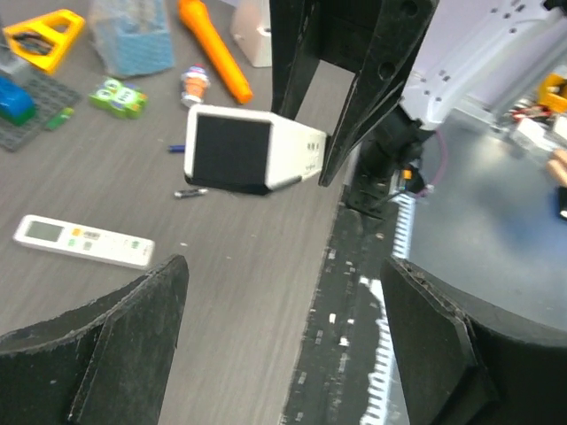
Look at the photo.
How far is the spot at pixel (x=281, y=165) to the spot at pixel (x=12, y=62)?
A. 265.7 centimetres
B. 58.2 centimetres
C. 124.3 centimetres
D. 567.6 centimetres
B

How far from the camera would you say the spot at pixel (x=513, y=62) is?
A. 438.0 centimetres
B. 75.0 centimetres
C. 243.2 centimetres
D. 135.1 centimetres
B

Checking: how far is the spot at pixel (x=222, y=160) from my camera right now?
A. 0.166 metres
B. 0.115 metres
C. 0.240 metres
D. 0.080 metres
B

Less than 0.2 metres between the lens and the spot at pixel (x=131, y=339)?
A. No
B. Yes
B

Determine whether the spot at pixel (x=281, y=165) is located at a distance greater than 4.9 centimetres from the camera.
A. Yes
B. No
A

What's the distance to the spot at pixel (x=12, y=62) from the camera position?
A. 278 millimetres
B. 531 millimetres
B

